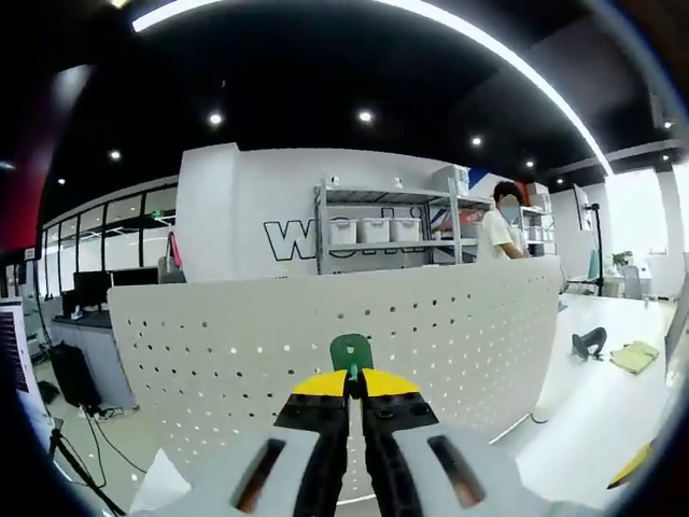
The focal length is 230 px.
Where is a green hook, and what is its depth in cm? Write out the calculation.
Pixel: (351, 351)
Endpoints: (330, 358), (371, 351)
Span in the image = √((371 − 330)² + (358 − 351)²) = 42 px
Physical span ≈ 2.5 cm
Distance = focal length × physical span / span in the image = 230 × 2.5 / 42 = 13.7 cm
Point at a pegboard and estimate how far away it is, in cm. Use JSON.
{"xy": [452, 322], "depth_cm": 23.7}
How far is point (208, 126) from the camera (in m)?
2.020
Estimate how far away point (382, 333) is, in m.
0.215
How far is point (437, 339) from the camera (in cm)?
23.2
